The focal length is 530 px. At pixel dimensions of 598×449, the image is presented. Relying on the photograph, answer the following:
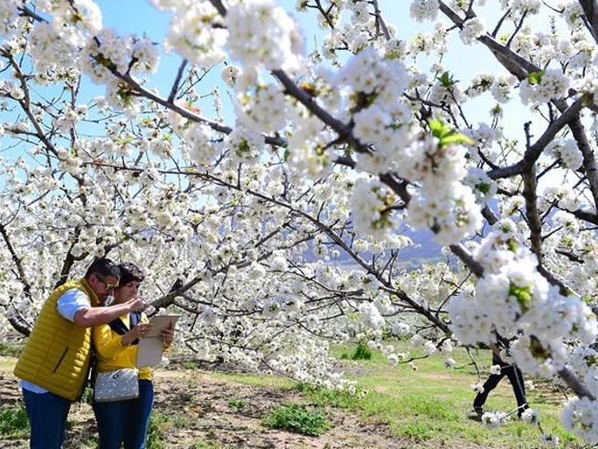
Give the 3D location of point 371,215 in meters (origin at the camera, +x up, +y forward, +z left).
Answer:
(0.03, 1.75, -0.24)

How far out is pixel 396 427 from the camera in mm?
7936

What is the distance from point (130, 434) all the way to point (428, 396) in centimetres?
957

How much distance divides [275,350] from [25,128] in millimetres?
6798

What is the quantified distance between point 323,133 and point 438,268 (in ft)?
13.6

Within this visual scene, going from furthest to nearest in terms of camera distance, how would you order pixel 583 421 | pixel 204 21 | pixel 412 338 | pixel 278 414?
pixel 278 414, pixel 412 338, pixel 583 421, pixel 204 21

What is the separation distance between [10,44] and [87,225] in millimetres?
2130

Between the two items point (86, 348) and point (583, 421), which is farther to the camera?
point (86, 348)

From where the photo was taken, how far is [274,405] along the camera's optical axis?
353 inches

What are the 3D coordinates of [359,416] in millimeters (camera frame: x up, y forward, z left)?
(-3099, 8626, -966)

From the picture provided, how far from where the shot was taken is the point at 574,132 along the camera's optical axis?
11.8 feet

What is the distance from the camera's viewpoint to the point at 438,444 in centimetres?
725

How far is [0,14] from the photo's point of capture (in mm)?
2089

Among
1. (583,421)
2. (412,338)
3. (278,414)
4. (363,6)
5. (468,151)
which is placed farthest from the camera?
(278,414)

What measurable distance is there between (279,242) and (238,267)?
3.55ft

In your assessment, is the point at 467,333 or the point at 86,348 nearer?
the point at 467,333

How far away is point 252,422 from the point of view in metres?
7.72

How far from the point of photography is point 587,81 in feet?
8.37

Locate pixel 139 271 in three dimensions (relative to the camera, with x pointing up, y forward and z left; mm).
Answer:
(-351, 3895, 1191)

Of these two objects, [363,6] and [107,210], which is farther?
[107,210]

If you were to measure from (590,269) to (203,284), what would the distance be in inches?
175

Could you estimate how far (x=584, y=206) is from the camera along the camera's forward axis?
13.7 ft

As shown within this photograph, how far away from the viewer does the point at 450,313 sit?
6.26ft
